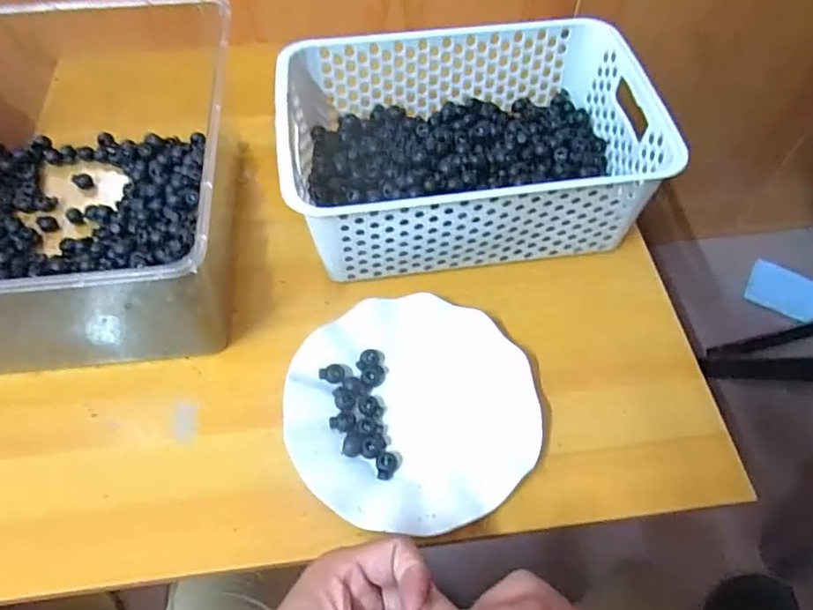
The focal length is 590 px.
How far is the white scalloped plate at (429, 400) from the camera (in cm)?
44.0
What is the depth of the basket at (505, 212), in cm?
52.5
